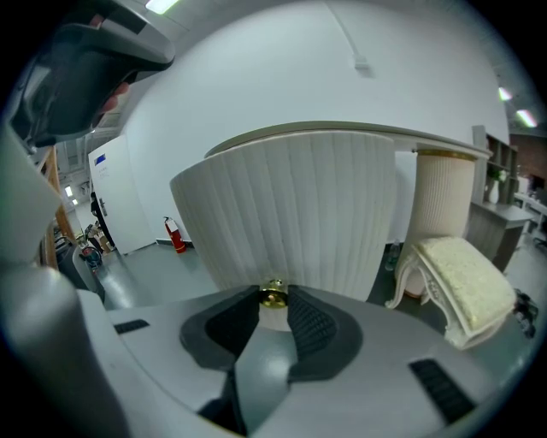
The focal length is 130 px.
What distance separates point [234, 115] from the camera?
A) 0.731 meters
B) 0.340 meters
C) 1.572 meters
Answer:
A
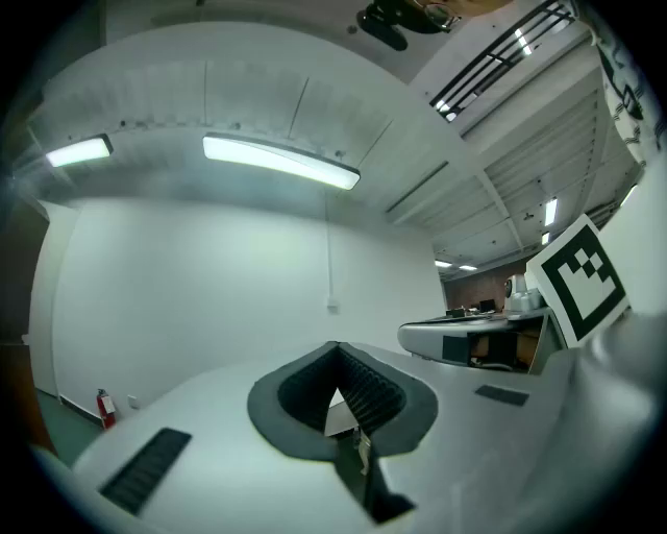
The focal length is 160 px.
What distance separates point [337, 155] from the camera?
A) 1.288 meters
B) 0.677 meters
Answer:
A
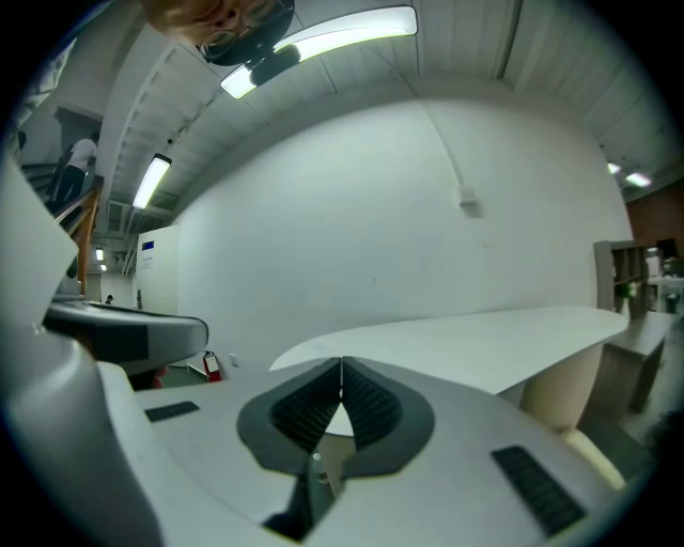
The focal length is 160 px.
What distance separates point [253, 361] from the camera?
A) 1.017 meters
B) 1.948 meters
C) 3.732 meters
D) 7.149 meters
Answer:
A
